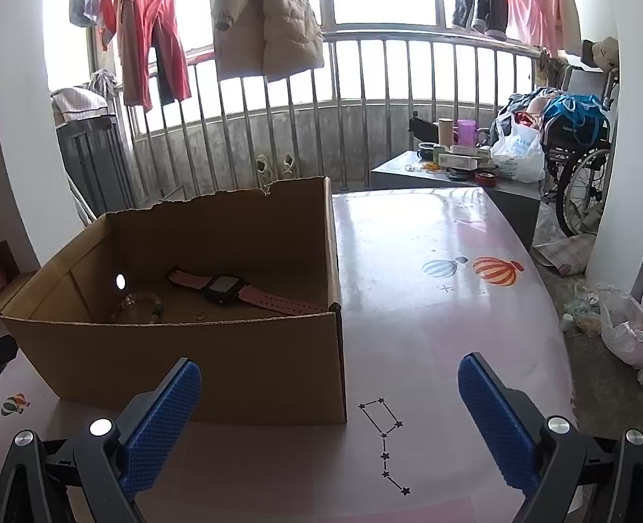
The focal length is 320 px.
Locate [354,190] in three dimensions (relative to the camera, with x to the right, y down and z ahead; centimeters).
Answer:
(21.4, -46.8, 206.7)

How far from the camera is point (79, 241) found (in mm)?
293

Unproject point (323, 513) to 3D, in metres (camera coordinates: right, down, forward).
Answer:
(0.000, 0.154, 0.151)

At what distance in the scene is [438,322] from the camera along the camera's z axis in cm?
28.7

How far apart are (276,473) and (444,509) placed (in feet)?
0.372

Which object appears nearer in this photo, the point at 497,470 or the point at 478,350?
the point at 497,470

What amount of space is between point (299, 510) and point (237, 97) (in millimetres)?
2072

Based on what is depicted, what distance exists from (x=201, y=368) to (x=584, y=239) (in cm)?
153.7

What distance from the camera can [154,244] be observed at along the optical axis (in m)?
0.372

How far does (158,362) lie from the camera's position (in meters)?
0.168

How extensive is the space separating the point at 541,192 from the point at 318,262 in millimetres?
798

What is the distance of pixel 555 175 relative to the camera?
112.7cm

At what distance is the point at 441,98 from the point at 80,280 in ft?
6.663

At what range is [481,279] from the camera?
0.335 m

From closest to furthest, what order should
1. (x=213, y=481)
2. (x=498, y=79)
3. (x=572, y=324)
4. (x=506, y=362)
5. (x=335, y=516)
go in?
(x=335, y=516)
(x=213, y=481)
(x=506, y=362)
(x=572, y=324)
(x=498, y=79)

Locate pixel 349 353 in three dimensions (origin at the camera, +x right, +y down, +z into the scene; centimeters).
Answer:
(2.4, 8.0, 26.9)

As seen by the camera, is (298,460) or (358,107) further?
(358,107)

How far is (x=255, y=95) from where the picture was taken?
5.809 feet

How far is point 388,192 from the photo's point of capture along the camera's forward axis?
1.934 ft

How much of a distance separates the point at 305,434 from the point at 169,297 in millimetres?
256

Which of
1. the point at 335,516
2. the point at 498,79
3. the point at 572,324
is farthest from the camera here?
the point at 498,79

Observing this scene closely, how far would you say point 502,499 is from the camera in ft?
0.449

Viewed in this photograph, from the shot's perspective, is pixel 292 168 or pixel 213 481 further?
pixel 292 168
